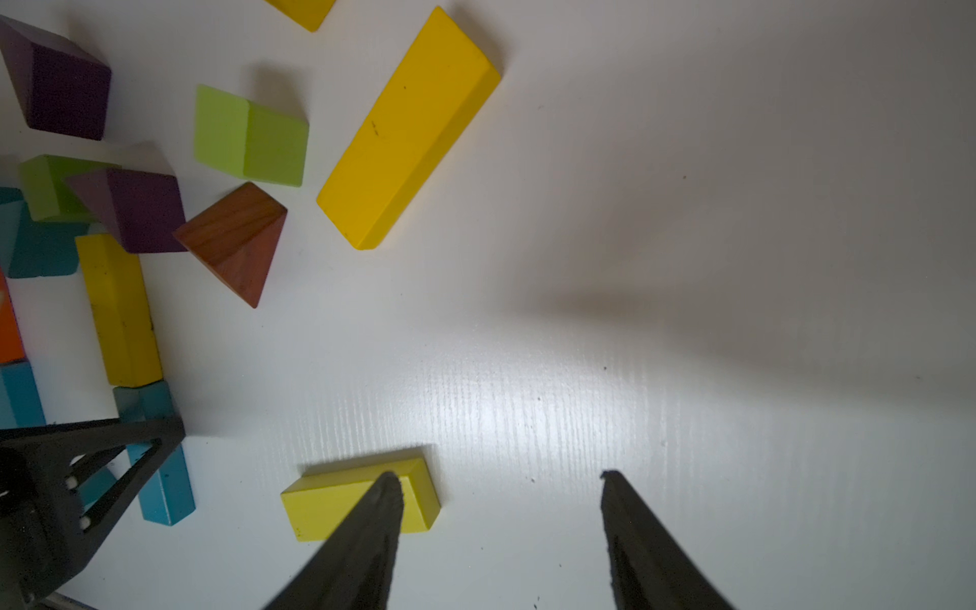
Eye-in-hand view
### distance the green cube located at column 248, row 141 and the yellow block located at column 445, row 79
Around 8.7 centimeters, point to point.

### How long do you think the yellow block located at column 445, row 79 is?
It's 8.7 centimeters long.

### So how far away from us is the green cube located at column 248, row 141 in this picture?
Roughly 14.2 centimeters from the viewpoint.

